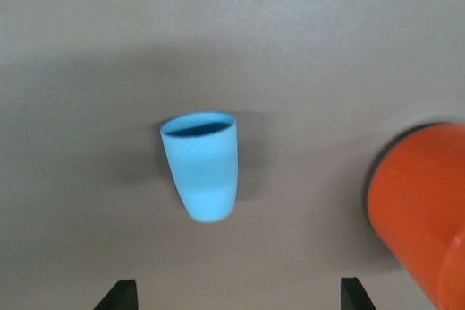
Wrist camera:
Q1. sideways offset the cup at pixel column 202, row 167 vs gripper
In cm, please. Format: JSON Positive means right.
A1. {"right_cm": -4.6}

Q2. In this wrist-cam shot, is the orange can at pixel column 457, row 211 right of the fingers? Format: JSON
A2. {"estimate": true}

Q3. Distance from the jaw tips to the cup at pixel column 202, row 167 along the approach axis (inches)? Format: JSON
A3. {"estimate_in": 7.1}

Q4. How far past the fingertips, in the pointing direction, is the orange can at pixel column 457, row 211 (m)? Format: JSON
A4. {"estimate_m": 0.130}

